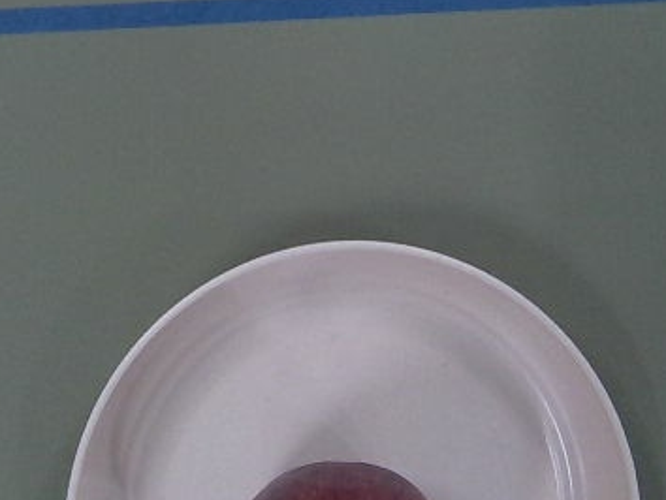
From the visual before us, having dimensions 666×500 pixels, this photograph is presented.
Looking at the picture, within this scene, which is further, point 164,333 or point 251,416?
point 251,416

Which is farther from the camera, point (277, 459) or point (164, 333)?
point (277, 459)

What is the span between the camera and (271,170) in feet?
1.092

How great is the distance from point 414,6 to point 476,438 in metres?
0.167

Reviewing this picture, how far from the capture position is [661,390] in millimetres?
343

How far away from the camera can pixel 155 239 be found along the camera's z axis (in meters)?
0.328

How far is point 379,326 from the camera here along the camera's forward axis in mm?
328

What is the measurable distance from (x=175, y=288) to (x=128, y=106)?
0.072 m

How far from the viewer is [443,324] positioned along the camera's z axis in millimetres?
327

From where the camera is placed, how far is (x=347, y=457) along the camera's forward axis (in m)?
0.327

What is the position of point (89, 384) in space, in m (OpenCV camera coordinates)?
(-0.091, 0.050, 0.325)

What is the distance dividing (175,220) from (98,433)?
8.2 cm

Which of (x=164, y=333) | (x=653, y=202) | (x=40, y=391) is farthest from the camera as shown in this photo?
(x=653, y=202)

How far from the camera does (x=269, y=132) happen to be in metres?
0.333

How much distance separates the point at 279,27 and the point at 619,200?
14.8 cm

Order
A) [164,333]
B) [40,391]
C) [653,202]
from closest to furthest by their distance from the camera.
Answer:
[164,333] → [40,391] → [653,202]

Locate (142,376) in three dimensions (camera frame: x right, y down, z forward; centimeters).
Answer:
(-6.7, 4.5, 30.6)

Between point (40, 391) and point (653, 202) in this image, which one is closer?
point (40, 391)

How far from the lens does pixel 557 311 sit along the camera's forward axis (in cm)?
34.1

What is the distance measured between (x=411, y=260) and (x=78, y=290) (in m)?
0.125

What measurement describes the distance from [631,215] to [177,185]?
176 mm

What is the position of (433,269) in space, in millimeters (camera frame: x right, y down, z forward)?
(36, 7, 314)

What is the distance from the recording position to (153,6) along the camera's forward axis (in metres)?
0.331
